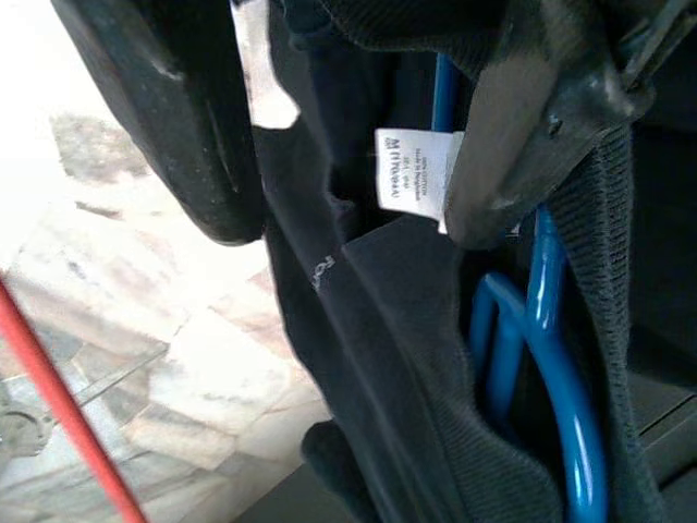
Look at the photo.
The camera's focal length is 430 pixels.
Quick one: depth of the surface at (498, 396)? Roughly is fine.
Roughly 5 in.
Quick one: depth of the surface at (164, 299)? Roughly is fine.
Roughly 35 in.
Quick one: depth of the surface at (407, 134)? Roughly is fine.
Roughly 5 in.
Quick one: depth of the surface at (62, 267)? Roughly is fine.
Roughly 31 in.
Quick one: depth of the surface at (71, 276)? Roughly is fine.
Roughly 32 in.
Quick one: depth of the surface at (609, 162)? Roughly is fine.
Roughly 3 in.
